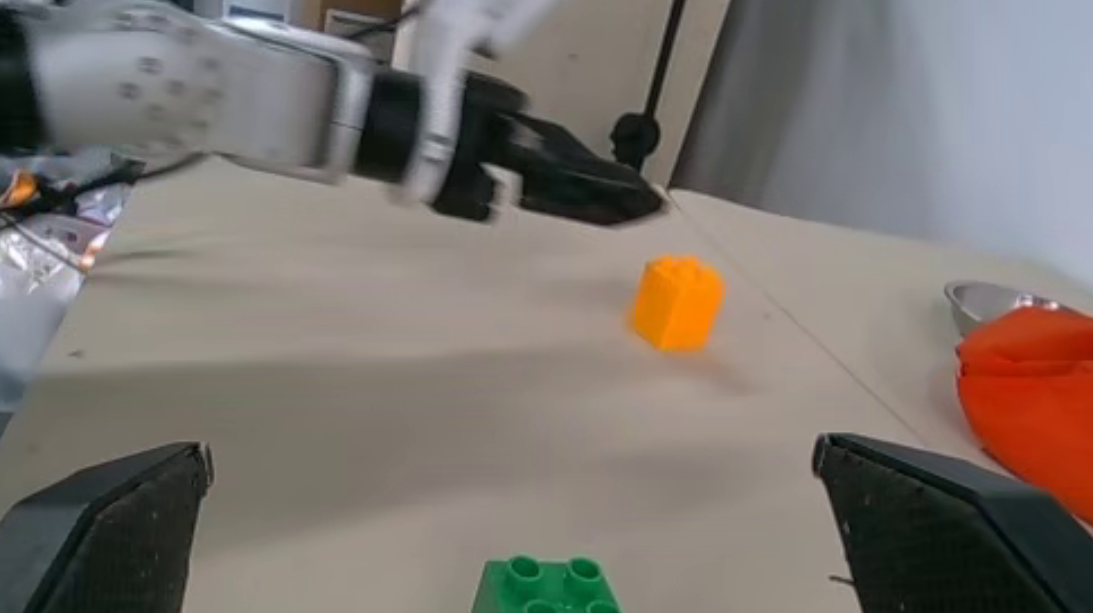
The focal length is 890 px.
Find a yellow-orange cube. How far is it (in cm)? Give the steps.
Location: (679, 300)
Endpoints: (663, 350), (693, 258)
Apparent size = sqrt((693 - 663)**2 + (350 - 258)**2) = 97 px
Actual size ~ 5.3 cm
Distance = focal length * actual size / apparent size = 890 * 5.3 / 97 = 48.6 cm
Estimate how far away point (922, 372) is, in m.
0.54
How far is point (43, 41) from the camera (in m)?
0.31
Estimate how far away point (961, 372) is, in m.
0.47
